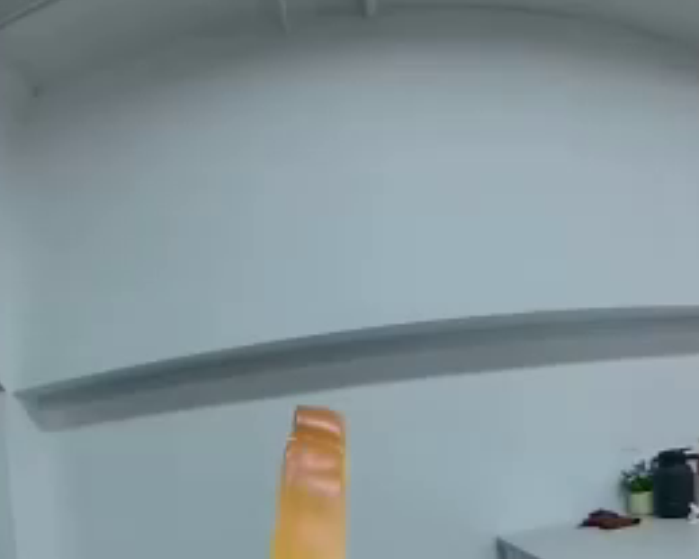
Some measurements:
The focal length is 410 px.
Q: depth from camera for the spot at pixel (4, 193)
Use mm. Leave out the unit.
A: 1533
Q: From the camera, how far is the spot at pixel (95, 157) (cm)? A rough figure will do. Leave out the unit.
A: 162
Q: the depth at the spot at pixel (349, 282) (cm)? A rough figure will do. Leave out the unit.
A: 135
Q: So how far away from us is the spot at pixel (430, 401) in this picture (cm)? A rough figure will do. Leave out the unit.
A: 132
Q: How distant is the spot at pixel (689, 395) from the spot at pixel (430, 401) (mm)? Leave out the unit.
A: 1080
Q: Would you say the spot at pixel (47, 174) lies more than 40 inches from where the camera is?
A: yes
